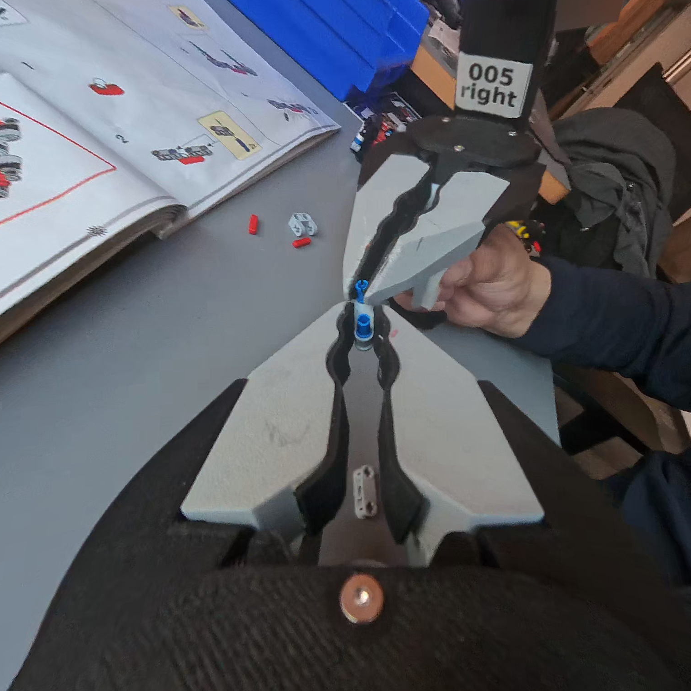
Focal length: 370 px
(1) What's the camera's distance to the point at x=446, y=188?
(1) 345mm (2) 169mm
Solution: (2)
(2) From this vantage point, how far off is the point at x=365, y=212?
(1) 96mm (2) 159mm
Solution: (2)
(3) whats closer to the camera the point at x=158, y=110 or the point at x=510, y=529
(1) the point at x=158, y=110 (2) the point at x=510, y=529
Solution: (2)
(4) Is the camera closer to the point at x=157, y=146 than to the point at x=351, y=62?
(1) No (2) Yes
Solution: (2)
